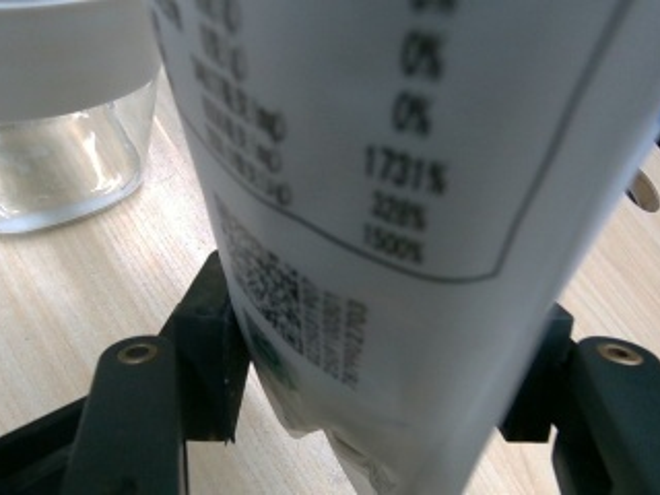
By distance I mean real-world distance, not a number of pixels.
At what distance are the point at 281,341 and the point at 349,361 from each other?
1.1 centimetres

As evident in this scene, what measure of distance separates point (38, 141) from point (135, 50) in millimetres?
92

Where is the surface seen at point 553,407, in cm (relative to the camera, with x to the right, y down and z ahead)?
(3.8, 2.7, 7.7)

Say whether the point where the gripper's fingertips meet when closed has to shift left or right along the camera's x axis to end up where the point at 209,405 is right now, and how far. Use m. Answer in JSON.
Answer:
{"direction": "left", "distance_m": 0.025}

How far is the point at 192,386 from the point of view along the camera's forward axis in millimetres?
74

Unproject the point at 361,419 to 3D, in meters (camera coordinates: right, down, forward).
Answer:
(0.005, 0.027, 0.070)

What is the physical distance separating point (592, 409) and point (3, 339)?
0.171 m

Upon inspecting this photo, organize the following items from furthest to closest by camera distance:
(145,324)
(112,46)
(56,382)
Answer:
(145,324)
(56,382)
(112,46)

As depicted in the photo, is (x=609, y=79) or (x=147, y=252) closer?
(x=609, y=79)

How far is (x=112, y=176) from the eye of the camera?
0.613 feet

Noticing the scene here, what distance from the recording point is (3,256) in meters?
0.158

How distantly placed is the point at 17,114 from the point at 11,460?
8.8 centimetres

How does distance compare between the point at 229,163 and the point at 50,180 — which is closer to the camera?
the point at 229,163

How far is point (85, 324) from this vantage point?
0.161m

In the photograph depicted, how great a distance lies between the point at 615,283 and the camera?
0.306 m

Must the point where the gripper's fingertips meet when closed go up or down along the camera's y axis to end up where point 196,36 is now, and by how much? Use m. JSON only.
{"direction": "up", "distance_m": 0.026}

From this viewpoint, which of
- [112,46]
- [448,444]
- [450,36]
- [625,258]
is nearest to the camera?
[450,36]

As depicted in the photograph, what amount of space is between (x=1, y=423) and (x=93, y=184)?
0.093m

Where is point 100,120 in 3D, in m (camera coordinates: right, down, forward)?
(-0.100, -0.055, 0.190)

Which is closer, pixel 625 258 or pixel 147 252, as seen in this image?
pixel 147 252

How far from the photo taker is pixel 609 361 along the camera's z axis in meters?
0.068

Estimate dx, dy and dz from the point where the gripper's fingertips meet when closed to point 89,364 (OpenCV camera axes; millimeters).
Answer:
(-90, 35, 43)

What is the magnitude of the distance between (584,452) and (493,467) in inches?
6.37

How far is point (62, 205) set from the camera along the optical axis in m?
0.172

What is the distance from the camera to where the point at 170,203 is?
0.639 feet

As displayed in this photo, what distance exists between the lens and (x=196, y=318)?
0.072 metres

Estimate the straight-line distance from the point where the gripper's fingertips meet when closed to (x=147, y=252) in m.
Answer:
0.105
